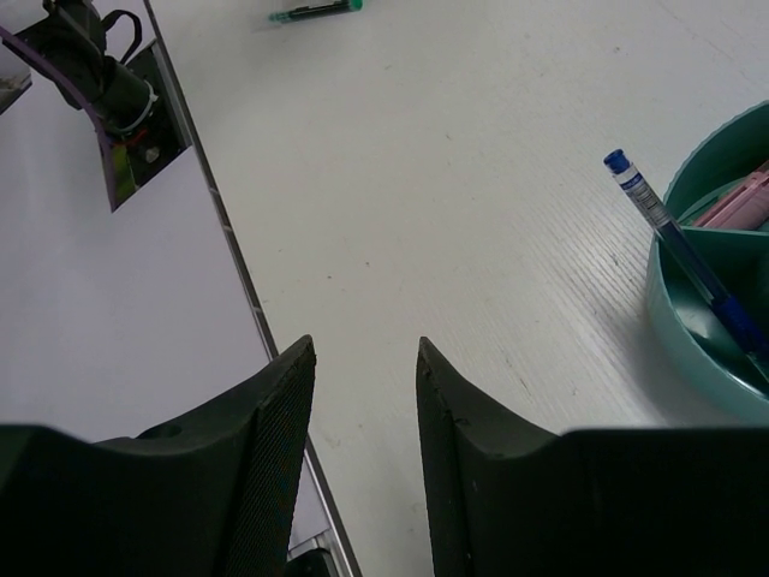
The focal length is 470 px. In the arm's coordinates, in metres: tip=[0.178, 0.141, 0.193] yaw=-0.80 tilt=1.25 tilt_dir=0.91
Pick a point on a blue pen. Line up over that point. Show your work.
Blue pen: at (746, 333)
Where the gripper would land: (484, 405)
Gap right in the image ≈ 0.132 m
Gap up in the image ≈ 0.020 m
Image right, in the arm's axes = (cos(yaw), sin(yaw)) = (cos(-0.80), sin(-0.80)) = (0.697, -0.717)
Image up, in the arm's axes = (-sin(yaw), cos(yaw)) = (0.717, 0.697)
Move = gap right × image right + gap up × image up = 0.132 × (0.697, -0.717) + 0.020 × (0.717, 0.697) = (0.106, -0.081) m
New position = tip + move = (0.178, 0.141) + (0.106, -0.081) = (0.284, 0.060) m
Distance to move = √(0.106² + (-0.081)²) = 0.133 m
Lined up before the move (within 0.02 m)? 0.133 ≥ 0.02, so no
